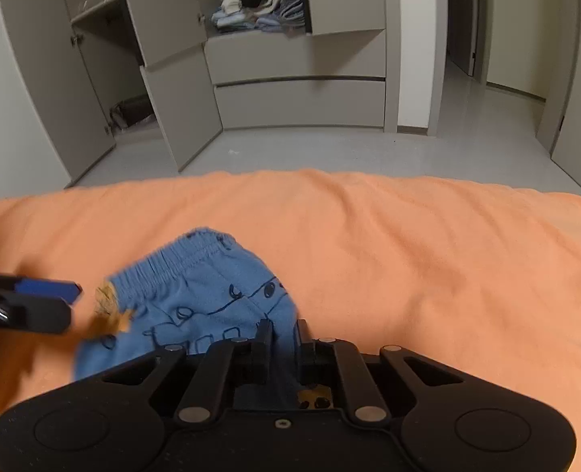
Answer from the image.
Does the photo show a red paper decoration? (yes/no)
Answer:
No.
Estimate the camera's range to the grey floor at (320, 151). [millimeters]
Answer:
~1430 mm.
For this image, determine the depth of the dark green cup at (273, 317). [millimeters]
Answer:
I can't see the dark green cup here.
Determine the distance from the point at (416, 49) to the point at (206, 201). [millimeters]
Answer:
~1377 mm.
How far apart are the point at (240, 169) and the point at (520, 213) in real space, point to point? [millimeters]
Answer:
~1287 mm.
